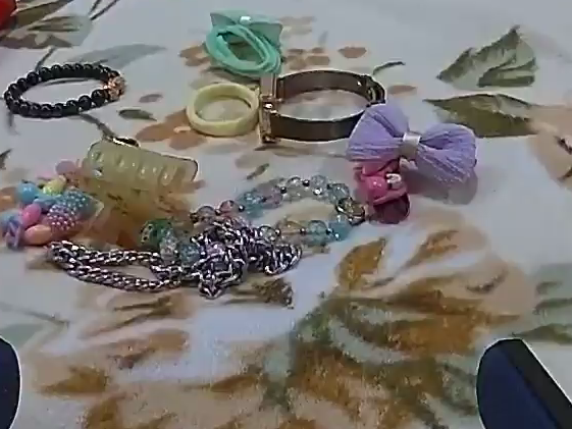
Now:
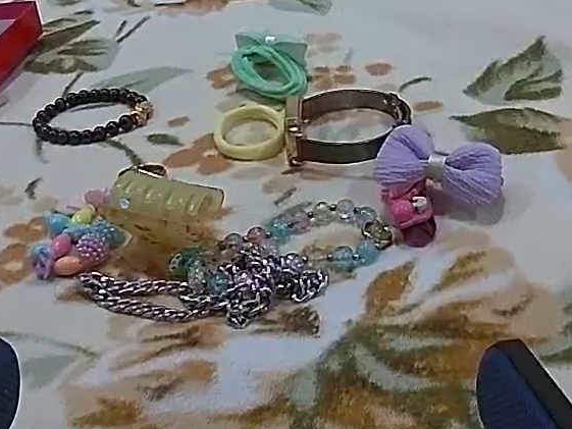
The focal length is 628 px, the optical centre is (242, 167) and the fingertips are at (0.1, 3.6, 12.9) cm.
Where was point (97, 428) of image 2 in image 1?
[66, 396]
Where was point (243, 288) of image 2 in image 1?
[215, 259]
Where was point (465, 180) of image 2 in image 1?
[439, 159]
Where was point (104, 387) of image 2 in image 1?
[73, 355]
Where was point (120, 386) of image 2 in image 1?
[90, 354]
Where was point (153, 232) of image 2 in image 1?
[125, 202]
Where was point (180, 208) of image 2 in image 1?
[154, 178]
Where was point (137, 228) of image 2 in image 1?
[109, 198]
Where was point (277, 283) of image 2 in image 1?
[250, 256]
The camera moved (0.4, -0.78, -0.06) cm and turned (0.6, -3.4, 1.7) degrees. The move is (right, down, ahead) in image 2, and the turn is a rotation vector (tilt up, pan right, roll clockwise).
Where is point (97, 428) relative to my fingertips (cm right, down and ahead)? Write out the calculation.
In image 1: (66, 396)
Lens distortion: too large to triangulate
Depth by eye ≈ 18.0 cm
Right of the camera ≈ -4.5 cm
Down from the camera ≈ 8.2 cm
From the fingertips = (right, down, depth) − fingertips = (-4.5, 8.2, 18.0) − (0.1, 3.6, 12.9) = (-4.6, 4.6, 5.1) cm
Between the fingers? no
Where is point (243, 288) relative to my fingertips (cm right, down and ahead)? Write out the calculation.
In image 1: (215, 259)
Lens distortion: small
Without the rotation = (215, 259) rotated by (-0.6, 3.4, -1.7) degrees = (255, 266)
Parallax in y = 266 − 288 = -22 px
Pixels from centre = 266 − 167 = 99 px
Depth = (focal length × move down − pixels from centre × move ahead) / parallax = (628 × (-0.78) − 99 × (-0.06)) / (-22) = (-489.84 − (-5.94)) / (-22) = -483.9 / (-22) = 22.0 cm
Right of the camera = (x − centre x) × depth / focal length = (243 − 242) × 22.0 / 628 = 0.0 cm
Down from the camera = (y − centre y) × depth / focal length = (288 − 167) × 22.0 / 628 = 4.2 cm
From the fingertips = (right, down, depth) − fingertips = (0.0, 4.2, 22.0) − (0.1, 3.6, 12.9) = (-0.1, 0.6, 9.1) cm
Between the fingers? no
